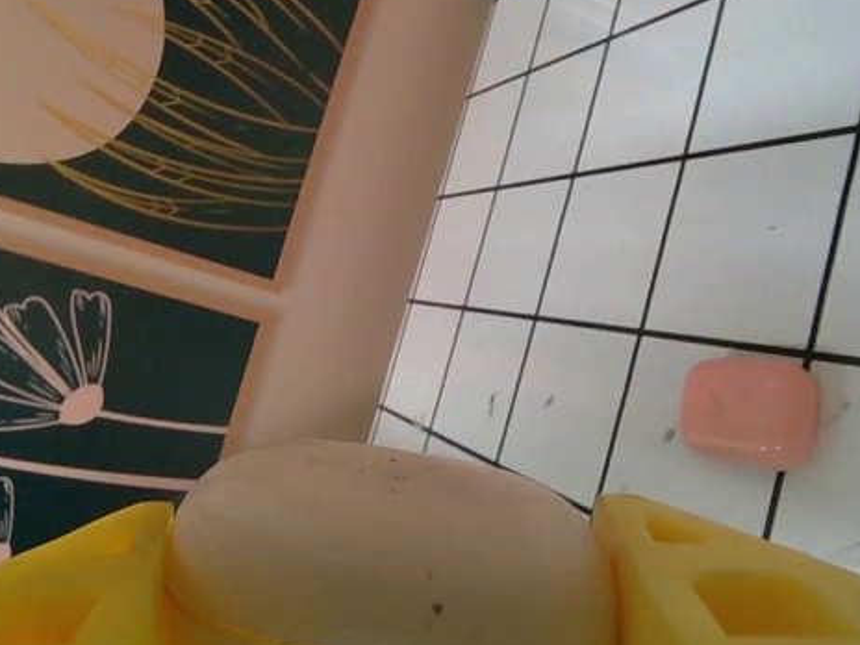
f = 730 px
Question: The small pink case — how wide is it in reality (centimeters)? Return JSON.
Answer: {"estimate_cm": 6}

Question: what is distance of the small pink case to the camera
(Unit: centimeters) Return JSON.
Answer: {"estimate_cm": 30}

